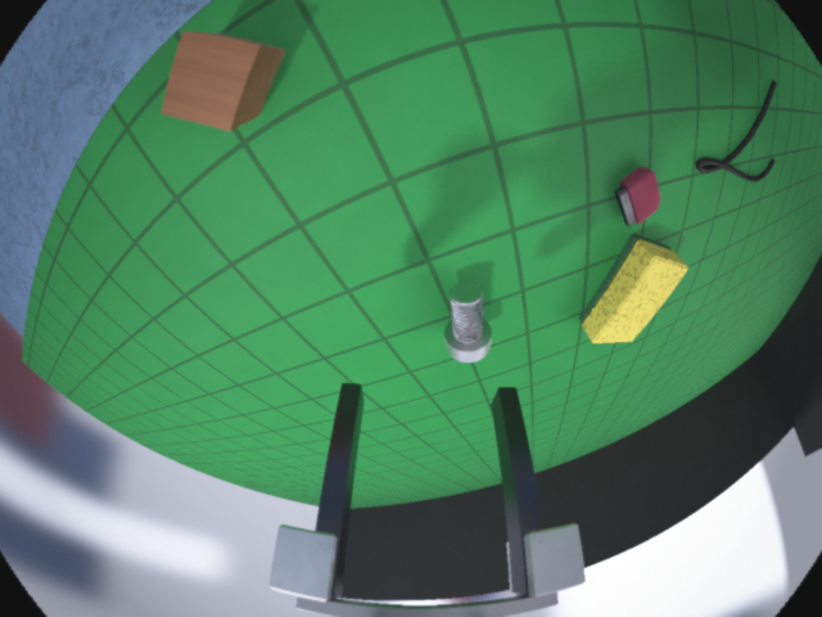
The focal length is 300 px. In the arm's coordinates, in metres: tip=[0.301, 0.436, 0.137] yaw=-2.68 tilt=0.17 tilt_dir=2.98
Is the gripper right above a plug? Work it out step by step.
Plug: at (638, 196)
Spot straight below the gripper: (412, 289)
Error right in the picture ≈ 0.130 m
Error up in the picture ≈ 0.078 m
Picture right, in the arm's axes = (cos(yaw), sin(yaw)) = (cos(-2.68), sin(-2.68)) = (-0.895, -0.445)
Picture up, in the arm's axes = (-sin(yaw), cos(yaw)) = (0.445, -0.895)
Move = error right × picture right + error up × picture up = 0.130 × (-0.895, -0.445) + 0.078 × (0.445, -0.895) = (-0.082, -0.128) m
Goal = tip + move = (0.301, 0.436) + (-0.082, -0.128) = (0.219, 0.308) m
Distance to move = √((-0.082)² + (-0.128)²) = 0.152 m
Lined up (within 0.02 m)? 0.152 ≥ 0.02, so no
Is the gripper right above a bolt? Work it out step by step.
Bolt: at (468, 324)
Spot straight below the gripper: (412, 289)
Error right in the picture ≈ 0.030 m
Error up in the picture ≈ -0.008 m
Picture right, in the arm's axes = (cos(yaw), sin(yaw)) = (cos(-2.68), sin(-2.68)) = (-0.895, -0.445)
Picture up, in the arm's axes = (-sin(yaw), cos(yaw)) = (0.445, -0.895)
Move = error right × picture right + error up × picture up = 0.030 × (-0.895, -0.445) + (-0.008) × (0.445, -0.895) = (-0.030, -0.006) m
Goal = tip + move = (0.301, 0.436) + (-0.030, -0.006) = (0.271, 0.430) m
Distance to move = √((-0.030)² + (-0.006)²) = 0.031 m
Lined up (within 0.02 m)? 0.031 ≥ 0.02, so no
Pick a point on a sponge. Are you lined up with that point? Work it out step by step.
Sponge: at (632, 291)
Spot straight below the gripper: (412, 289)
Error right in the picture ≈ 0.149 m
Error up in the picture ≈ 0.016 m
Picture right, in the arm's axes = (cos(yaw), sin(yaw)) = (cos(-2.68), sin(-2.68)) = (-0.895, -0.445)
Picture up, in the arm's axes = (-sin(yaw), cos(yaw)) = (0.445, -0.895)
Move = error right × picture right + error up × picture up = 0.149 × (-0.895, -0.445) + 0.016 × (0.445, -0.895) = (-0.126, -0.081) m
Goal = tip + move = (0.301, 0.436) + (-0.126, -0.081) = (0.175, 0.355) m
Distance to move = √((-0.126)² + (-0.081)²) = 0.150 m
Lined up (within 0.02 m)? 0.150 ≥ 0.02, so no
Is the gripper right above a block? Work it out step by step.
Block: at (220, 79)
Spot straight below the gripper: (412, 289)
Error right in the picture ≈ -0.070 m
Error up in the picture ≈ 0.127 m
Picture right, in the arm's axes = (cos(yaw), sin(yaw)) = (cos(-2.68), sin(-2.68)) = (-0.895, -0.445)
Picture up, in the arm's axes = (-sin(yaw), cos(yaw)) = (0.445, -0.895)
Move = error right × picture right + error up × picture up = -0.070 × (-0.895, -0.445) + 0.127 × (0.445, -0.895) = (0.119, -0.083) m
Goal = tip + move = (0.301, 0.436) + (0.119, -0.083) = (0.420, 0.353) m
Distance to move = √(0.119² + (-0.083)²) = 0.145 m
Lined up (within 0.02 m)? 0.145 ≥ 0.02, so no
